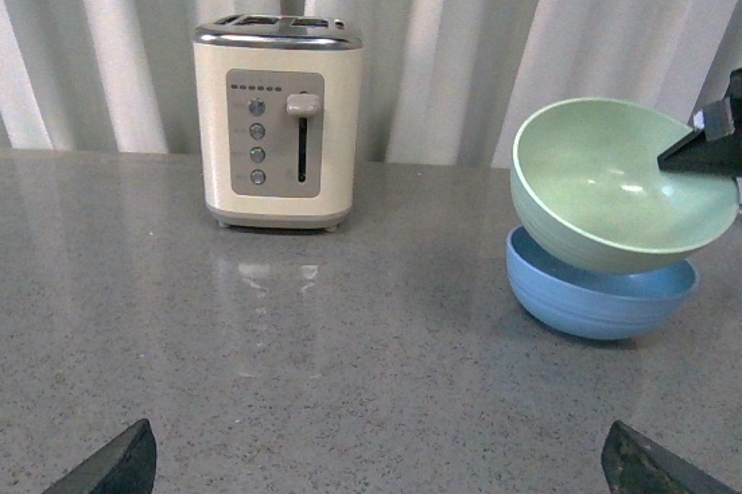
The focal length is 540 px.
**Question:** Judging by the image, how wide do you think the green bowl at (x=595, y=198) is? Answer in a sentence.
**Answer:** It's about 0.151 metres across.

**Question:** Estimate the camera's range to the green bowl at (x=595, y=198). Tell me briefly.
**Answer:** 0.413 metres from the camera.

